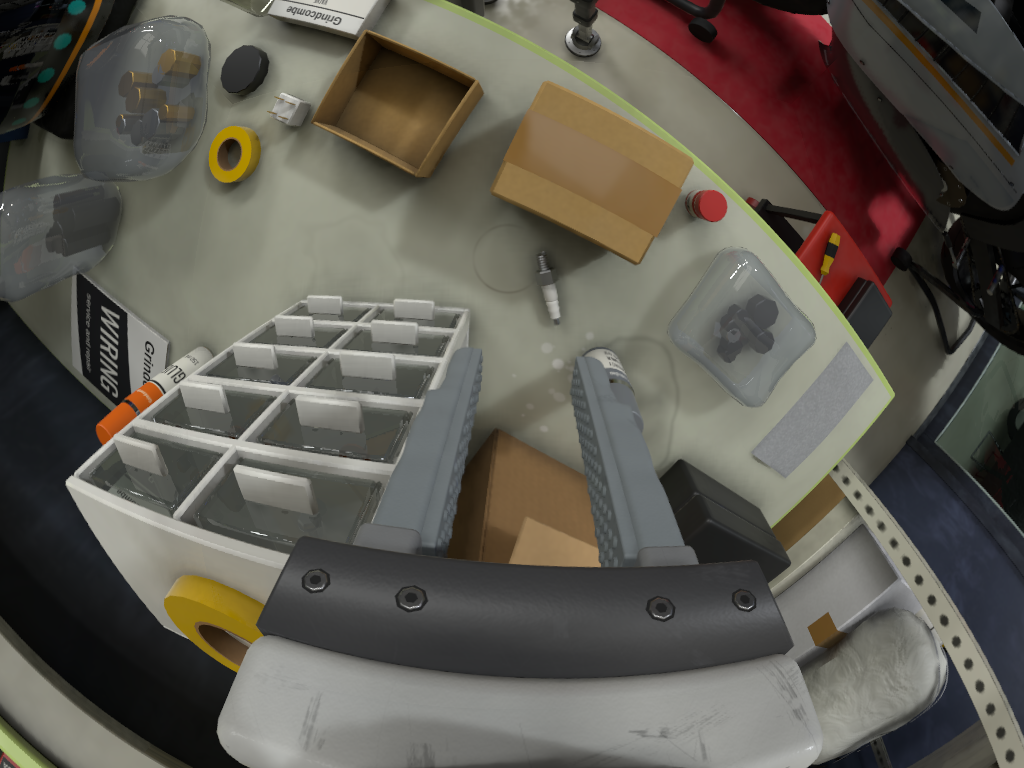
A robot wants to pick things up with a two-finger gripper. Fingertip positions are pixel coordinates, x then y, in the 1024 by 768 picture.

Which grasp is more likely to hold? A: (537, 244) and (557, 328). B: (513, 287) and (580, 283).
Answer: B

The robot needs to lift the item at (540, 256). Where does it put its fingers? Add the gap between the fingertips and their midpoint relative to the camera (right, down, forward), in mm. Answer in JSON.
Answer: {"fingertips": [[526, 288], [567, 286]], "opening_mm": 41, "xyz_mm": [35, -96, 402]}

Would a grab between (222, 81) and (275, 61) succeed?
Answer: Yes

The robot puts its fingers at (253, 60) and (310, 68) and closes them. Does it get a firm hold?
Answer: No

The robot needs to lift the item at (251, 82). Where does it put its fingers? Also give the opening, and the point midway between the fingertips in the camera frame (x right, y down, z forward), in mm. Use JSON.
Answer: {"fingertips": [[233, 103], [262, 39]], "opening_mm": 78, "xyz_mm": [-286, -338, 291]}

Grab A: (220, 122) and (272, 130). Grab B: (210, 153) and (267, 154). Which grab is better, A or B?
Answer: B

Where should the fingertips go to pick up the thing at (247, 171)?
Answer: [[233, 190], [242, 117]]

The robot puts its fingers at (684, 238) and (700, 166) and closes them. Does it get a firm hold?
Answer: Yes

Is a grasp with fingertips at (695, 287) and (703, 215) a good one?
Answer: No

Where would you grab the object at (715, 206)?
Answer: [[697, 229], [702, 179]]

